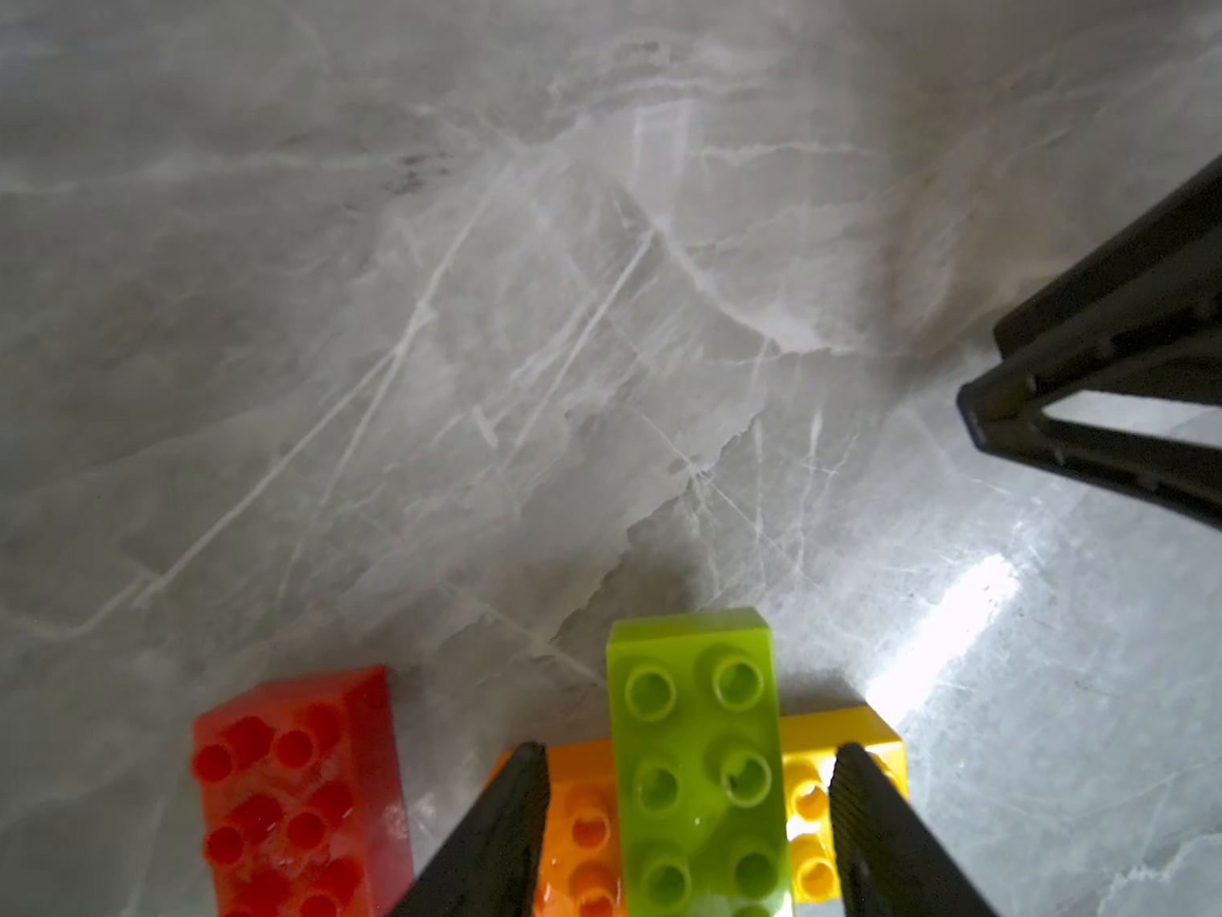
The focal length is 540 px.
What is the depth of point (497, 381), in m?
0.137
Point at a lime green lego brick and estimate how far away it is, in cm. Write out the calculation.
Pixel: (688, 667)
Edges: (619, 796), (782, 782)
Apparent span = sqrt((782 - 619)^2 + (796 - 782)^2) = 164 px
True span: about 3.1 cm
Depth = focal length * true span / apparent span = 540 * 3.1 / 164 = 10.2 cm
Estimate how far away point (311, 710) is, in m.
0.116
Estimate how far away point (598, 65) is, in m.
0.140
